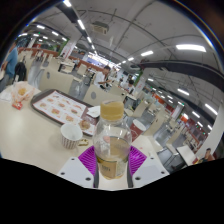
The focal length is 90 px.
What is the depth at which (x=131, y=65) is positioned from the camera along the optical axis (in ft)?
22.371

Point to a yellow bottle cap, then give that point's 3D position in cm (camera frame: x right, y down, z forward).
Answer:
[111, 108], at (-0.1, -0.3, 8.7)

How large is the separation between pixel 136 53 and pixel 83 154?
6.429 m

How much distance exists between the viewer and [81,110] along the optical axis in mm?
513

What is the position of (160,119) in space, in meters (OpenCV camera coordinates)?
(0.865, 0.144, 1.406)

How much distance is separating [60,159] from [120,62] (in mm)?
8244

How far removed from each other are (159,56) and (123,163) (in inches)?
209.18

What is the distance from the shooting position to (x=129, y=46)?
4.275 metres

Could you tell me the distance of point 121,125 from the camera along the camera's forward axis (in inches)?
3.83

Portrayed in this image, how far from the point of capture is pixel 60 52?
4.628 meters

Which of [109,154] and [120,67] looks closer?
[109,154]

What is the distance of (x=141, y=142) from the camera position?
0.567 m

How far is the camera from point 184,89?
12.509 feet

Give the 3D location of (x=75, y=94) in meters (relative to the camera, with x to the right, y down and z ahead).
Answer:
(-1.226, -0.563, 2.676)

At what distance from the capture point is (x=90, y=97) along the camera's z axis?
748 millimetres

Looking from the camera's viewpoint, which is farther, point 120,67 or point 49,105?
point 120,67

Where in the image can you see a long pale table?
[30, 135]

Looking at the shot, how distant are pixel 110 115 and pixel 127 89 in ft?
9.281

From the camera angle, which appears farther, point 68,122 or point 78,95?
point 78,95
